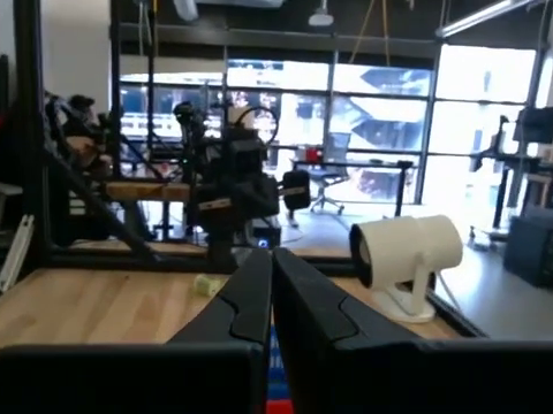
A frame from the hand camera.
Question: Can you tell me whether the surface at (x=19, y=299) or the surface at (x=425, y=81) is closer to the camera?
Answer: The surface at (x=19, y=299)

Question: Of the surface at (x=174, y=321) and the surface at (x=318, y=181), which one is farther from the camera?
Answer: The surface at (x=318, y=181)

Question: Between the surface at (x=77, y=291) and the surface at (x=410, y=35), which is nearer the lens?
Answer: The surface at (x=77, y=291)

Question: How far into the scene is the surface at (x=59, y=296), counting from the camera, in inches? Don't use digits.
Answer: Twenty-three inches

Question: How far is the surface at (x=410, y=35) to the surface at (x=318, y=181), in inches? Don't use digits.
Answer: Seventy-two inches

